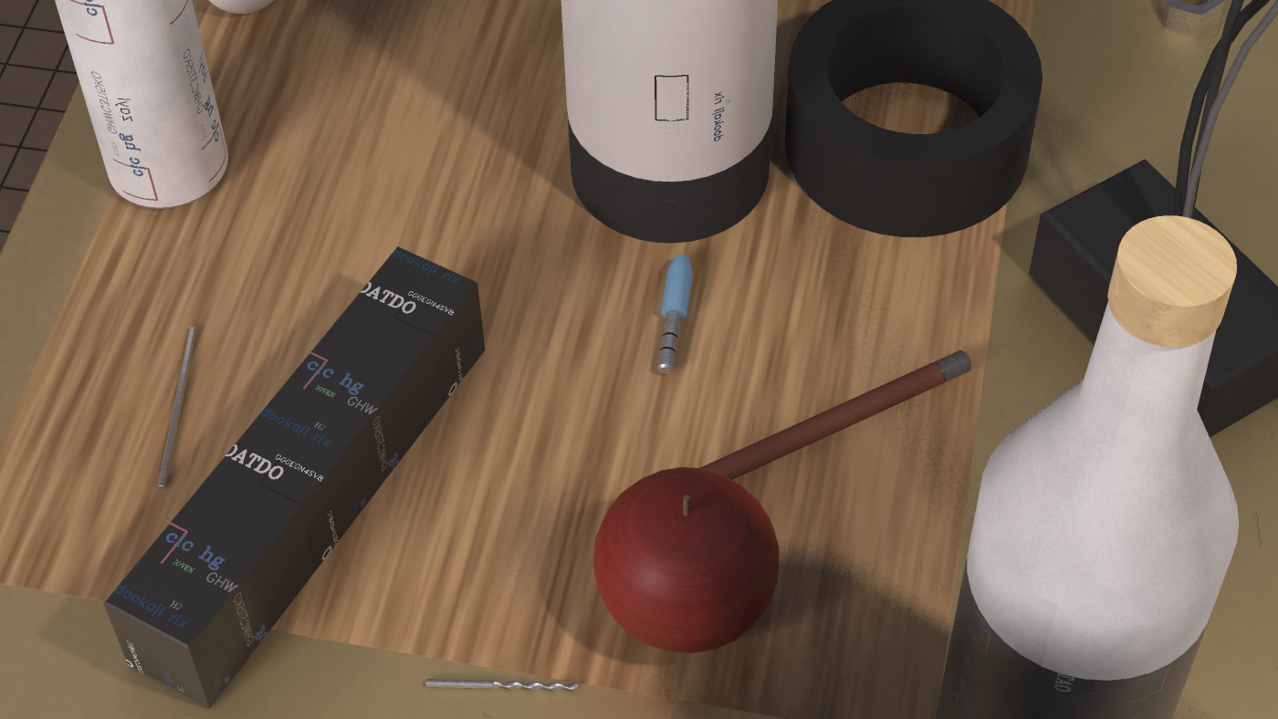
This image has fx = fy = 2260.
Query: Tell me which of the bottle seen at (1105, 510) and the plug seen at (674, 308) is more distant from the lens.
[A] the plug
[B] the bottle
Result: [A] the plug
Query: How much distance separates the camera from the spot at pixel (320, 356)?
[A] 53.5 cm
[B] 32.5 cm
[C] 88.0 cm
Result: [C] 88.0 cm
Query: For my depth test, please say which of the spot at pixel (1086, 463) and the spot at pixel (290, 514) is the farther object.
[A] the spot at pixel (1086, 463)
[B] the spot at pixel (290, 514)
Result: [B] the spot at pixel (290, 514)
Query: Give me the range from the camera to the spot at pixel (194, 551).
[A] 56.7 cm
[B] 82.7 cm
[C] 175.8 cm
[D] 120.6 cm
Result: [B] 82.7 cm
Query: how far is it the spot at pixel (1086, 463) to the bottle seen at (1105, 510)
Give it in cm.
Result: 1.5 cm
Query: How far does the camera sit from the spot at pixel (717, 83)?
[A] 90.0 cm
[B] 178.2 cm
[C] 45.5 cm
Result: [A] 90.0 cm
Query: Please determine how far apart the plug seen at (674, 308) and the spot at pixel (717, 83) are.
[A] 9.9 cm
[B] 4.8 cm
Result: [A] 9.9 cm
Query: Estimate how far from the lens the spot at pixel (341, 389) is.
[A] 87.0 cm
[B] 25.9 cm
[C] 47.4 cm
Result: [A] 87.0 cm
